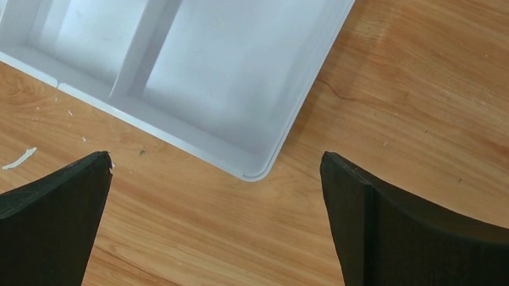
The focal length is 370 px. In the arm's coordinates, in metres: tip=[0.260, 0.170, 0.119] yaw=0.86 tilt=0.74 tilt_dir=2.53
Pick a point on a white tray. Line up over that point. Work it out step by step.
White tray: at (168, 12)
Where the gripper would land: (234, 121)
Gap right in the picture: about -0.043 m
Gap up in the picture: about 0.073 m
Picture right, in the arm's axes = (cos(yaw), sin(yaw)) = (cos(0.86), sin(0.86)) = (0.652, 0.758)
Picture up, in the arm's axes = (-sin(yaw), cos(yaw)) = (-0.758, 0.652)
Move = gap right * picture right + gap up * picture up = -0.043 * (0.652, 0.758) + 0.073 * (-0.758, 0.652) = (-0.083, 0.015) m
New position = tip + move = (0.260, 0.170) + (-0.083, 0.015) = (0.177, 0.185) m
Length of the move = sqrt((-0.083)^2 + 0.015^2) = 0.084 m
Lined up before moving (within 0.02 m)? 0.084 >= 0.02, so no
